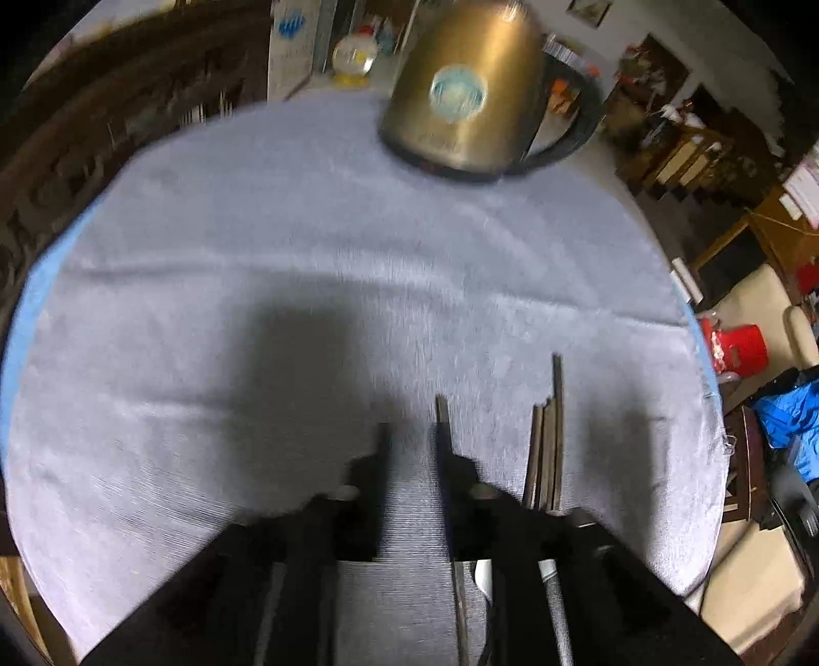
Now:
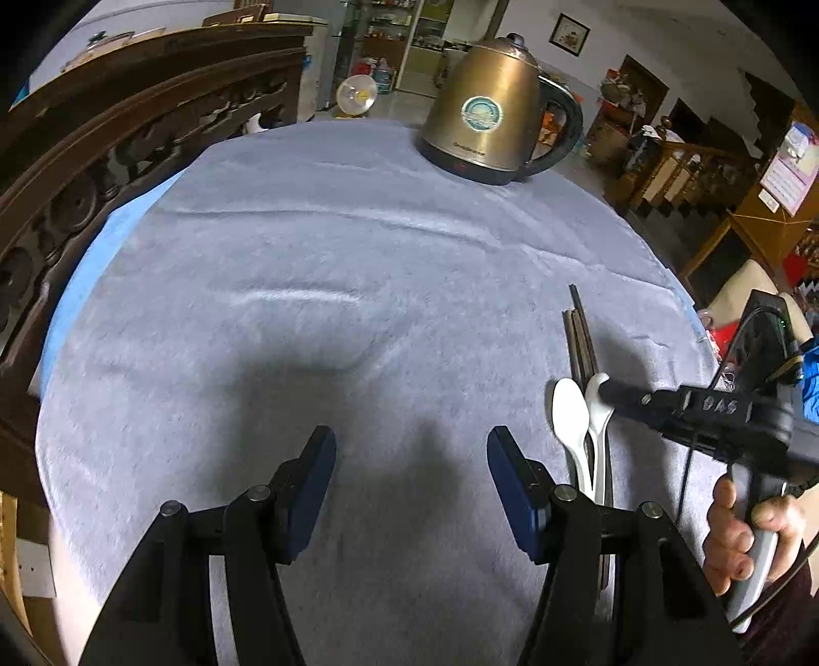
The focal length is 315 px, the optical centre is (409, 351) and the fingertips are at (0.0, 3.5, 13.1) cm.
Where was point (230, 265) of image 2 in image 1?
[132, 358]
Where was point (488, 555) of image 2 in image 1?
out of view
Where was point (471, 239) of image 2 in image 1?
[418, 293]
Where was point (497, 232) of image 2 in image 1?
[461, 275]
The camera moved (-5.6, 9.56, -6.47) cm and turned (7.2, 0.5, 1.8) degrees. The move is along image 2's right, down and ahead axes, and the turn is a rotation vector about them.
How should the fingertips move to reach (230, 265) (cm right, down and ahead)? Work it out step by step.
Same point in image 1: (132, 358)
Lens distortion: too large to triangulate
Estimated depth ~ 20.4 cm
Right of the camera ~ -13.5 cm
Down from the camera ~ -6.5 cm
Offset = (right, down, depth) - fingertips = (-13.5, -6.5, 20.4) - (0.0, 3.5, 13.1) = (-13.5, -10.0, 7.3) cm
Would the fingertips close on that exact spot? no
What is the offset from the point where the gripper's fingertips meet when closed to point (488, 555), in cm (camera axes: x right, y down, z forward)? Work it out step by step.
Same point in image 1: out of view, so can't triangulate
Estimated depth ~ 14.1 cm
Right of the camera ~ 4.3 cm
Down from the camera ~ 11.1 cm
Offset = (right, down, depth) - fingertips = (4.3, 11.1, 14.1) - (0.0, 3.5, 13.1) = (4.3, 7.6, 1.0) cm
Would the fingertips close on that exact spot? no
